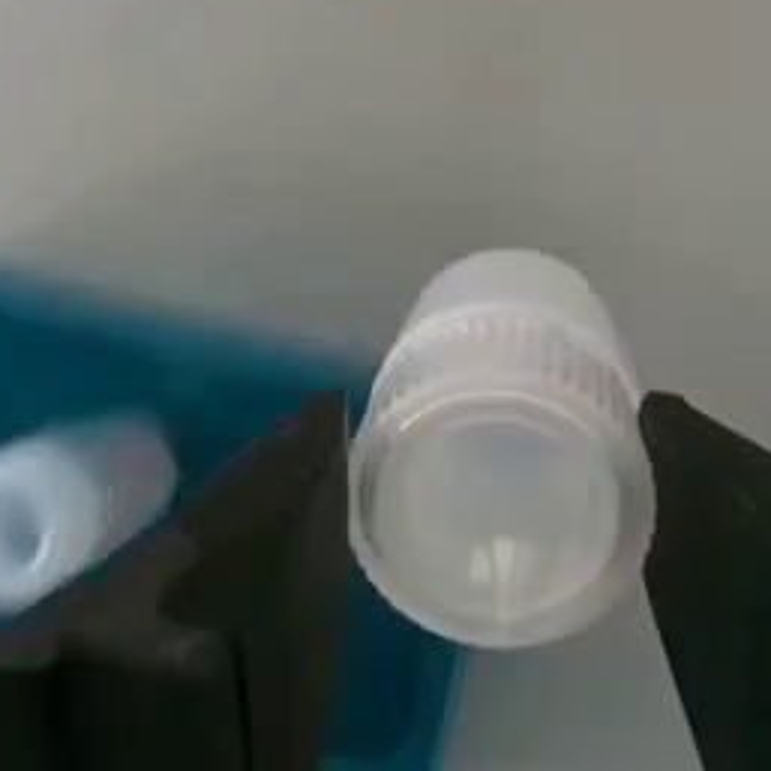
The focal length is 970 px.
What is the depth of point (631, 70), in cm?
24.5
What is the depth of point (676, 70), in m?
0.244
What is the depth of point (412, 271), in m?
0.256
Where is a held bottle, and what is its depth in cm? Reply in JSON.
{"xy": [499, 448], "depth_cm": 8.7}
